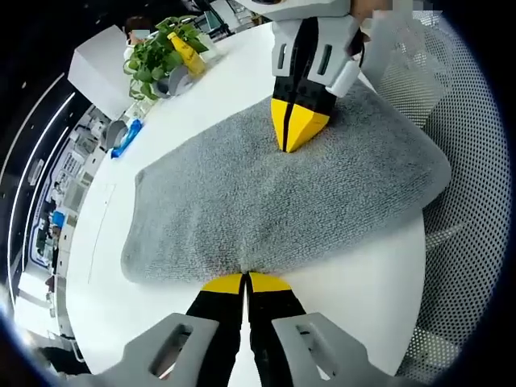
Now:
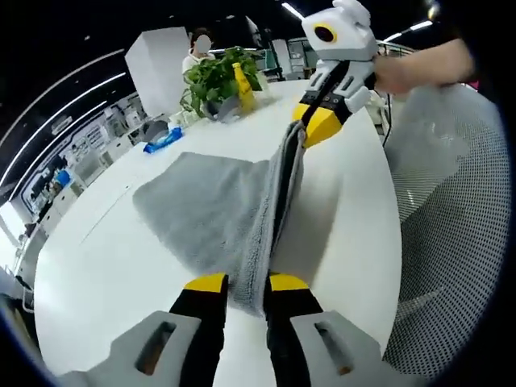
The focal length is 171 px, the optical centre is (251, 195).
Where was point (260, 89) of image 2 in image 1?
[206, 49]
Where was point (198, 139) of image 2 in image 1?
[159, 124]
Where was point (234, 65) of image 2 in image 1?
[169, 36]
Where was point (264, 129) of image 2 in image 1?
[219, 86]
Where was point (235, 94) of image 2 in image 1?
[179, 64]
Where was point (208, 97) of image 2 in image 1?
[156, 78]
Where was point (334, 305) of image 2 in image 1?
[345, 284]
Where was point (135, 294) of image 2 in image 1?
[143, 314]
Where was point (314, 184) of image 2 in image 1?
hidden
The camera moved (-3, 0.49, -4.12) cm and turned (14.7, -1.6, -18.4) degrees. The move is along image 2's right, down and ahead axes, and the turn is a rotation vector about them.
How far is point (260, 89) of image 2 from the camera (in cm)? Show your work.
Same point in image 1: (206, 49)
Lens distortion: too large to triangulate
Depth ≈ 62.8 cm
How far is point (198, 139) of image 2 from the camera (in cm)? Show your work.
Same point in image 1: (159, 124)
Lens distortion: too large to triangulate
Depth ≈ 50.0 cm
